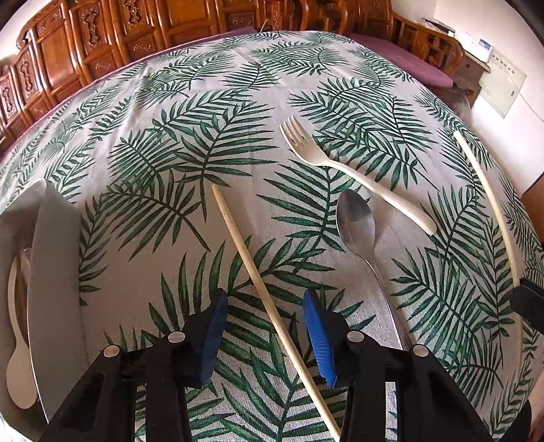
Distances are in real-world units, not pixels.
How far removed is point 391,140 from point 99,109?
17.07 inches

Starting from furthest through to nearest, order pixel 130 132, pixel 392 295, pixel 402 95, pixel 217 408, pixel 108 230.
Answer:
1. pixel 402 95
2. pixel 130 132
3. pixel 108 230
4. pixel 392 295
5. pixel 217 408

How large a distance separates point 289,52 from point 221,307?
1.371 feet

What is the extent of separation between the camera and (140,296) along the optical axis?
12.5 cm

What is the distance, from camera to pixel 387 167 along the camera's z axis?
0.181 m

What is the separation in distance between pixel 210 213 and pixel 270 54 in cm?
33.4

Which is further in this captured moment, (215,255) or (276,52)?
(276,52)

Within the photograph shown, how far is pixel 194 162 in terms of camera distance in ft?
0.596

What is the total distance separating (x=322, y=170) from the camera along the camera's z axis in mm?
176

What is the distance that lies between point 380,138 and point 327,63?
0.681ft

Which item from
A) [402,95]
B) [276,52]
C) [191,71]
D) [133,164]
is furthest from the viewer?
[276,52]

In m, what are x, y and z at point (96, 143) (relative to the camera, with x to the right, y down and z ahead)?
(-0.223, -0.105, 0.212)

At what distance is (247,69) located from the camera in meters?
0.282

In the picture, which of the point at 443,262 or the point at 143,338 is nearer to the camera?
the point at 143,338

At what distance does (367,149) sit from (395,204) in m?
0.066

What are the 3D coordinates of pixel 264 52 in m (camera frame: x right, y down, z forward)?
(-0.011, -0.308, 0.326)

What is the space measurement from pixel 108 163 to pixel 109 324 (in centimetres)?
16.7

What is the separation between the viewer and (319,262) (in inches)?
5.44

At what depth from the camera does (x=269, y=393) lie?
0.098 m

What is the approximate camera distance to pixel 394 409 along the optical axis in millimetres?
87

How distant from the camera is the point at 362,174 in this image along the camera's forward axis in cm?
16.5

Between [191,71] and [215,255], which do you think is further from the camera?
[191,71]

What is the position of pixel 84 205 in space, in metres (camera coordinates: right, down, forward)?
(-0.182, -0.019, 0.163)
